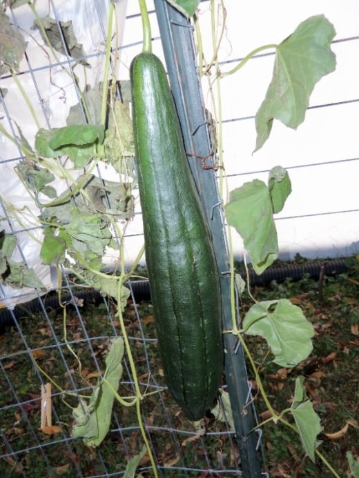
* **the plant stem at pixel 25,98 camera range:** 34.3 inches
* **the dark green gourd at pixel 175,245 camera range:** 29.3 inches
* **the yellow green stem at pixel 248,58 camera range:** 28.2 inches
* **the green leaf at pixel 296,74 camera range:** 27.2 inches
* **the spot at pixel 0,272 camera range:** 38.9 inches
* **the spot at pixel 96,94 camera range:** 33.1 inches
